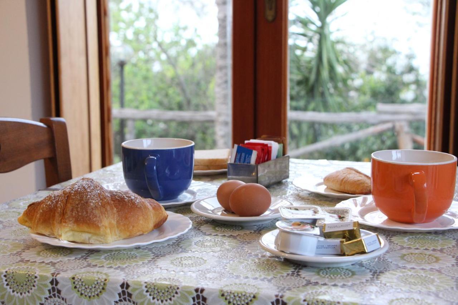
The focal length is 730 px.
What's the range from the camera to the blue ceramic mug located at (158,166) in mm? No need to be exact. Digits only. 1044
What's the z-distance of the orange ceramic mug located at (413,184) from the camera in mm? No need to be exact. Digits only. 895
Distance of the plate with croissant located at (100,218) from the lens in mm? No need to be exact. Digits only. 844
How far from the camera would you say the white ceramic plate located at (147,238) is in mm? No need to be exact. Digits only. 869
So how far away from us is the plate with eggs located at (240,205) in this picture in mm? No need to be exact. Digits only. 946
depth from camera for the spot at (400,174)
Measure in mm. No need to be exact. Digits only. 906
